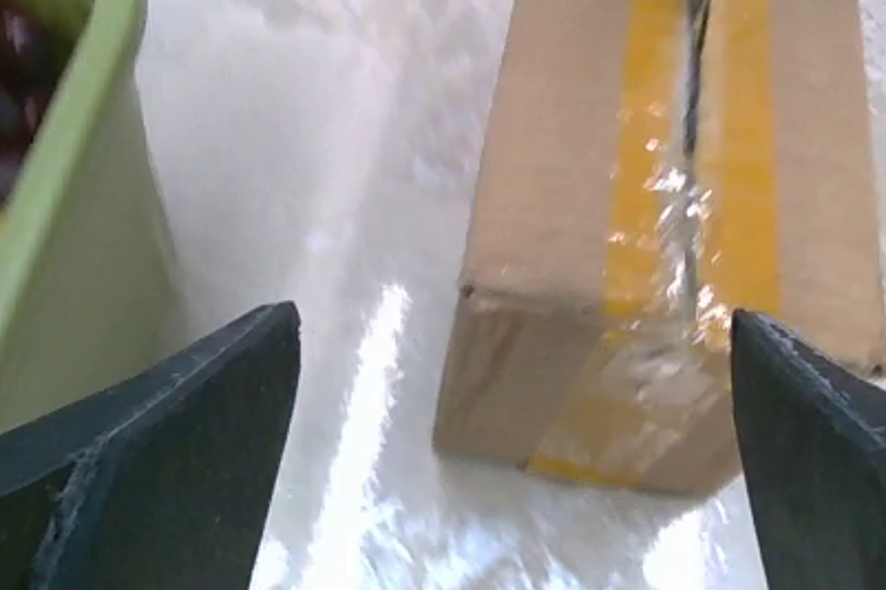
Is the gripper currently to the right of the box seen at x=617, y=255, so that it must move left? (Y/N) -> N
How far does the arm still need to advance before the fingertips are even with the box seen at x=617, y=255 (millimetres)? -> roughly 52 mm
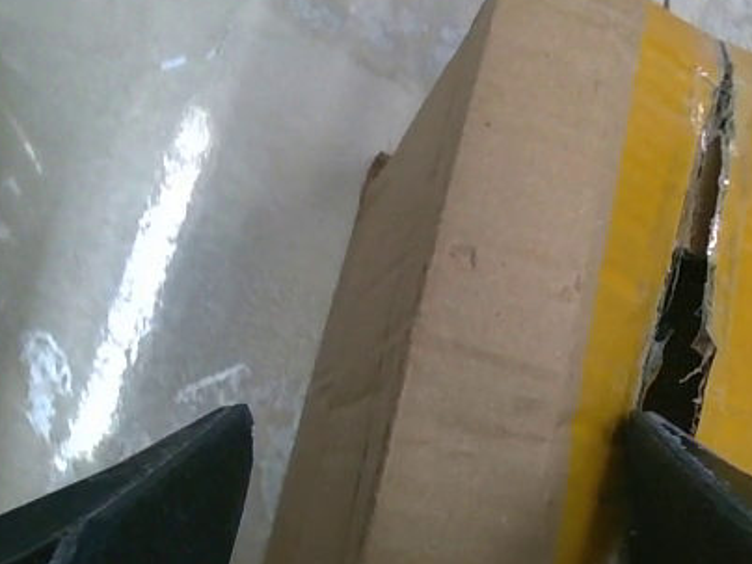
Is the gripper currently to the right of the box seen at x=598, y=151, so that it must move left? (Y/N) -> N
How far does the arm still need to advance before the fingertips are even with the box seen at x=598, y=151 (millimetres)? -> roughly 41 mm
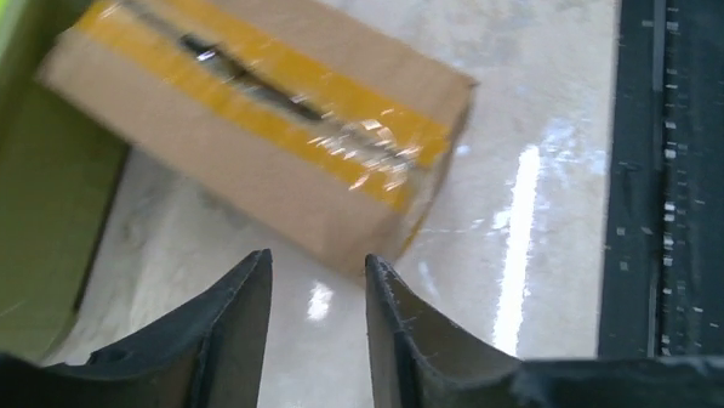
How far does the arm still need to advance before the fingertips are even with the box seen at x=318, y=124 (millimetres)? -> roughly 92 mm
